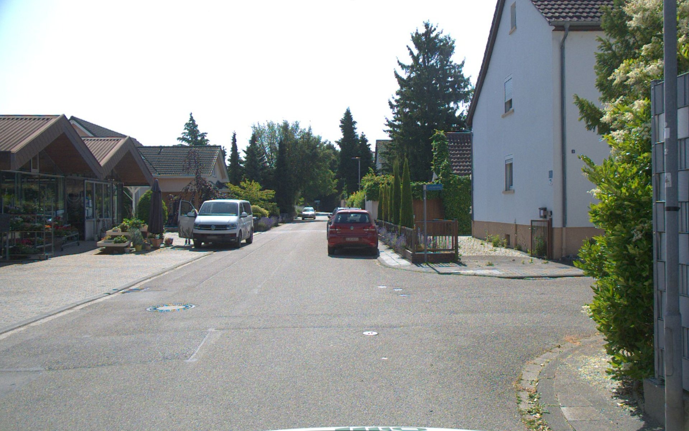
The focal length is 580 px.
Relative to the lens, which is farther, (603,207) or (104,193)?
(104,193)

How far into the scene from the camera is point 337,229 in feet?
63.9

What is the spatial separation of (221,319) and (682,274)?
6.08 m

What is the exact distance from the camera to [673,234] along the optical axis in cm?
388

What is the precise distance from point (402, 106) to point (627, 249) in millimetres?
56376

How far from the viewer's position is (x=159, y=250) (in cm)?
2284

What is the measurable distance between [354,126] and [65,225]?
51334mm

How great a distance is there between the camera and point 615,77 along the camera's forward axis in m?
5.59

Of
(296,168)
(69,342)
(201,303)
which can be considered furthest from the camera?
(296,168)

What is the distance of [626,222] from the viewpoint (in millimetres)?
4787

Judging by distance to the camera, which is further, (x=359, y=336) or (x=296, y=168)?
(x=296, y=168)

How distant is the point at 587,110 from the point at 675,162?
3.74 meters

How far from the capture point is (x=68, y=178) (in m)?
23.8

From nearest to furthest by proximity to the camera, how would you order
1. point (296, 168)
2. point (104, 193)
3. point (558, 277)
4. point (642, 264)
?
1. point (642, 264)
2. point (558, 277)
3. point (104, 193)
4. point (296, 168)

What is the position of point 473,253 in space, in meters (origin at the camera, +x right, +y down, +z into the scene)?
(3.97, 1.28, 18.61)

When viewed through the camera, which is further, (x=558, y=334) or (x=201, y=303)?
(x=201, y=303)

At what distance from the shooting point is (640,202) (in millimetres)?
4627

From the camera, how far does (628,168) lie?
4.89m

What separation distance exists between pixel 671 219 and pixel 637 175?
3.62 feet

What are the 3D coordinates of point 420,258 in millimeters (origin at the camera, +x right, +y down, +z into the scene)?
(2022, 1267, 16631)

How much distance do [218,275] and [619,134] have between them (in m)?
11.1

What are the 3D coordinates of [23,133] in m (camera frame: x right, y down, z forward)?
(-10.88, -2.50, 19.28)

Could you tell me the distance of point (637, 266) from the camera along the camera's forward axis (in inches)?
178
